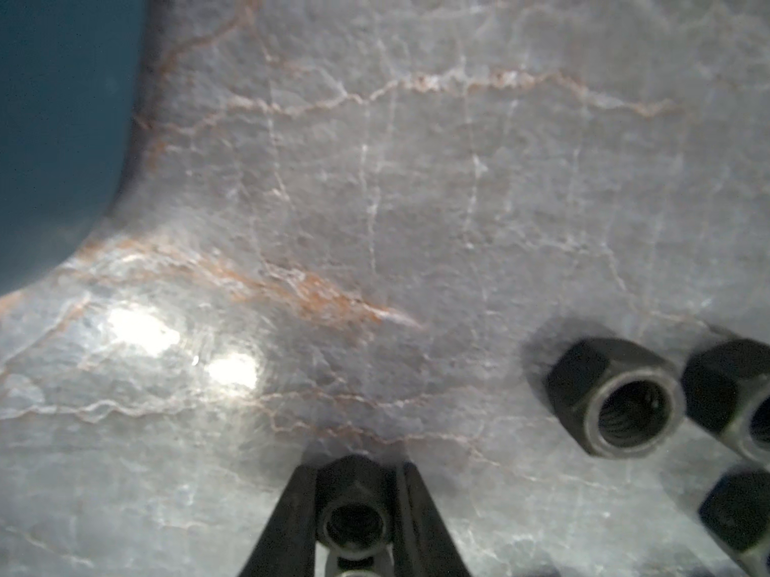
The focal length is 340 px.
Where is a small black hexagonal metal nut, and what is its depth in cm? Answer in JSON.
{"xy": [352, 480], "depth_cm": 8.4}
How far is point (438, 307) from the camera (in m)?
0.083
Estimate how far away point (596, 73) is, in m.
0.070
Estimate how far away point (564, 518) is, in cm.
9.9
